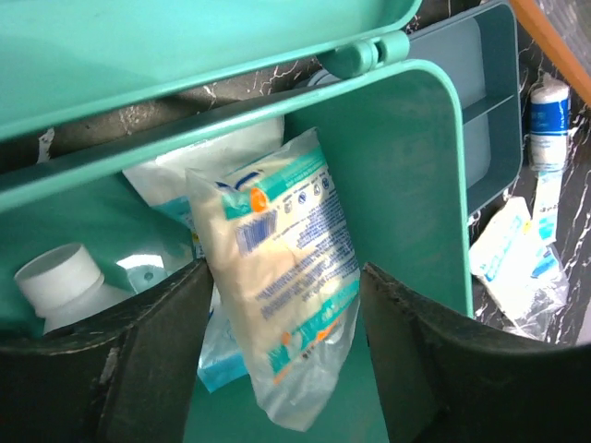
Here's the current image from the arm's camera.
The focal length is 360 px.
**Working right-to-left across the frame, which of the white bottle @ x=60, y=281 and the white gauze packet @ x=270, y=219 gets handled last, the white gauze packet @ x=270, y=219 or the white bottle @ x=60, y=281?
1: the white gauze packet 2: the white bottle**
2

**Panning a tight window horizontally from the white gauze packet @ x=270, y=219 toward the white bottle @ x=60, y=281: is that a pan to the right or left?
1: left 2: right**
1

